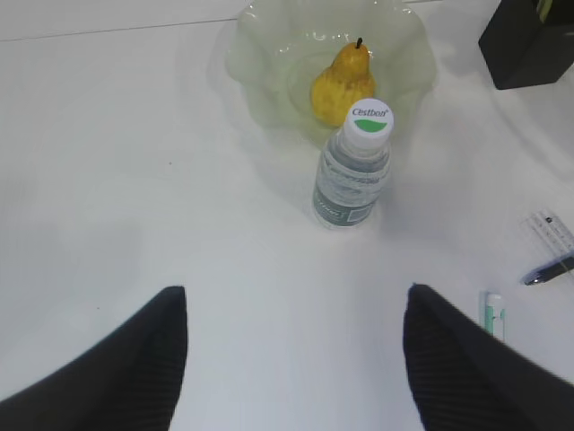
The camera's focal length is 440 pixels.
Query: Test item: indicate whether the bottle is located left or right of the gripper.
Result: right
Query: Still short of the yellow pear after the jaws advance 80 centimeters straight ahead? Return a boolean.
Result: false
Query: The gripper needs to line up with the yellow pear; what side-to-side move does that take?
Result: right: 5.3 centimeters
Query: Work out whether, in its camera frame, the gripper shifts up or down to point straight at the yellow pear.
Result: up
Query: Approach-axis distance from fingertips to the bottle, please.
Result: ~22.1 centimeters
